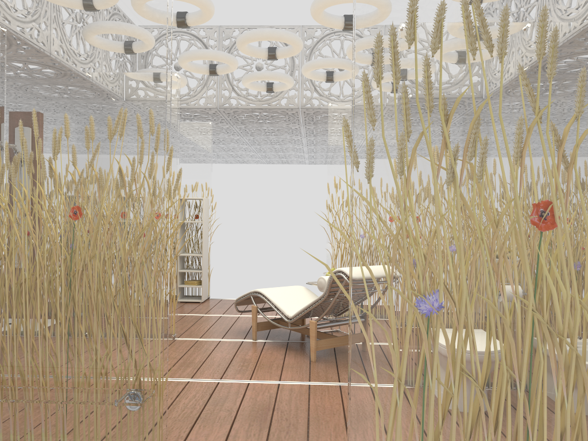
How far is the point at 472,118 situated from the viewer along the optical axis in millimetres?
1152

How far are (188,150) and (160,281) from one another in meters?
5.29

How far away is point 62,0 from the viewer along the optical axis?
2.46 m

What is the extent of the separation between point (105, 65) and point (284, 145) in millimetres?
8692

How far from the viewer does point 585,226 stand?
3.75 ft

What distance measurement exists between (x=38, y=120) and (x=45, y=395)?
4.22 feet

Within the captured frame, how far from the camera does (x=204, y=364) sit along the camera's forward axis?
4.16m

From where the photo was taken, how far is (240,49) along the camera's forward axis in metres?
5.45

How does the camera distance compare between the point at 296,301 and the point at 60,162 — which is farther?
the point at 296,301

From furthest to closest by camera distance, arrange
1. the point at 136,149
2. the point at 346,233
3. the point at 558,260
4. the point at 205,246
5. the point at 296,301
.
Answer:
1. the point at 205,246
2. the point at 346,233
3. the point at 296,301
4. the point at 136,149
5. the point at 558,260

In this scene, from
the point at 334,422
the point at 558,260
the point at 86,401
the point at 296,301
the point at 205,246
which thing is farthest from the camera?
the point at 205,246

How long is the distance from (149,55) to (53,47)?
0.47 meters

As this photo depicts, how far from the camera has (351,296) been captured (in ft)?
3.82

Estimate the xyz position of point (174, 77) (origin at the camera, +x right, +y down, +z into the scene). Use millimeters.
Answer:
(-1168, -1397, 4966)

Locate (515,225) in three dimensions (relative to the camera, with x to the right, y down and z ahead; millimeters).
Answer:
(500, 11, 1149)

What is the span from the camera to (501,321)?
1151 millimetres

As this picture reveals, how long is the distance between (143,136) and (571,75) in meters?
1.88

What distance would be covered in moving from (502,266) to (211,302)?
6.37m

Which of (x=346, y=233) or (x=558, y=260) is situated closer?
(x=558, y=260)

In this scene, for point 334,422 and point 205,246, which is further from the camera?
point 205,246

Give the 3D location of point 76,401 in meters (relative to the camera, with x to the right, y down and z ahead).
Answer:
(-0.95, 0.79, 2.22)

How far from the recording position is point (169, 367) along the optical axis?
4063 mm

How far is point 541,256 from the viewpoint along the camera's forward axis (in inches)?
45.1
